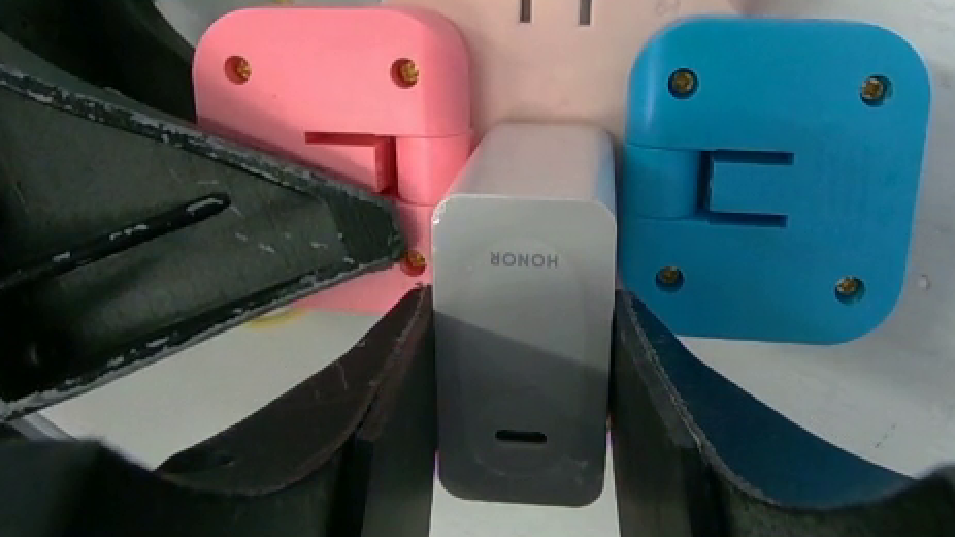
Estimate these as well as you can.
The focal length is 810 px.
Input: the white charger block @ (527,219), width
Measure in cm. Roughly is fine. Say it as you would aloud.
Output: Three centimetres.
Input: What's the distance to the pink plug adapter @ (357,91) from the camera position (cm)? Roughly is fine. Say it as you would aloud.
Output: Sixteen centimetres.
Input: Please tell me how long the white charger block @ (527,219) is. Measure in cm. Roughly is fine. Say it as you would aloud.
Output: Seven centimetres.
